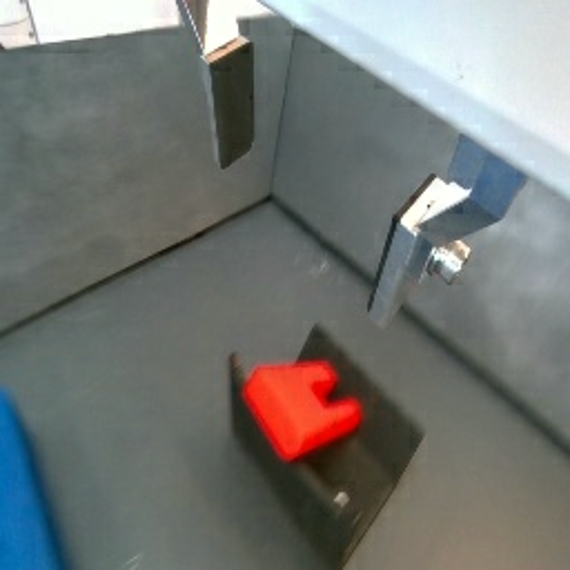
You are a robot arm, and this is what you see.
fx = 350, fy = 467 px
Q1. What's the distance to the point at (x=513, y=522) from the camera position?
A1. ~27.7 centimeters

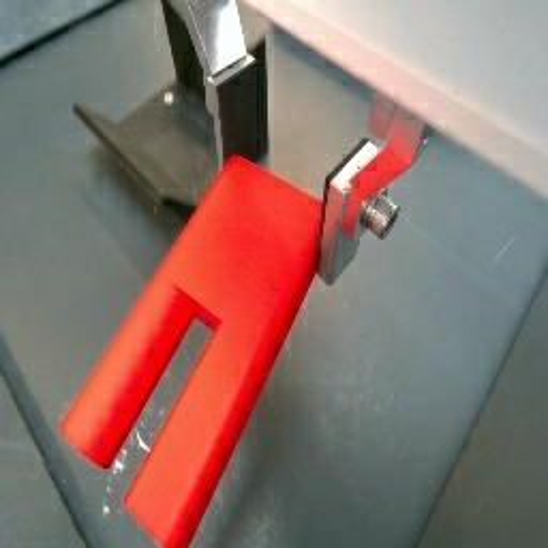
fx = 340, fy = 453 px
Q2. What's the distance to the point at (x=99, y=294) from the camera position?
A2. ~23.3 centimeters

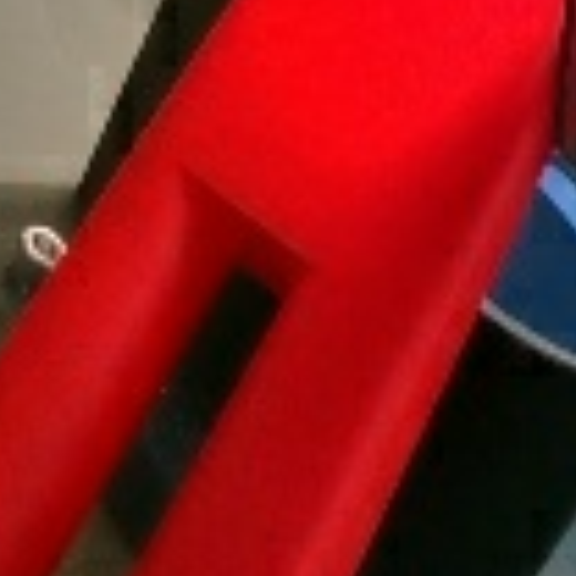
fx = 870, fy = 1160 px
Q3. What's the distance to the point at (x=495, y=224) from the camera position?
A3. ~10.9 centimeters

